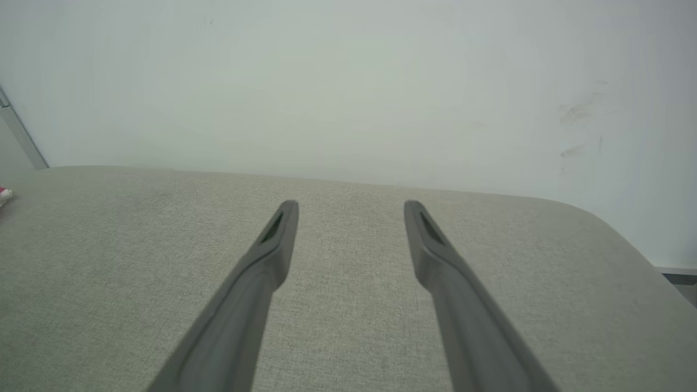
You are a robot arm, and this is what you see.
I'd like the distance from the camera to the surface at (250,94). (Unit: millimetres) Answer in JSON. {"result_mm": 571}
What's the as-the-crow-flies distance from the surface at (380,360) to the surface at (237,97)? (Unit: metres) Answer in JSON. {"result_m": 0.569}
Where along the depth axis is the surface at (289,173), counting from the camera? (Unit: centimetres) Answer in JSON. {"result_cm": 66.0}
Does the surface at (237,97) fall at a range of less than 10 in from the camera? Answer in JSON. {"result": false}
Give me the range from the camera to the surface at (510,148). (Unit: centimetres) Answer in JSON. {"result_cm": 56.1}
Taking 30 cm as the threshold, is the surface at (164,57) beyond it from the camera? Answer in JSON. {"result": true}
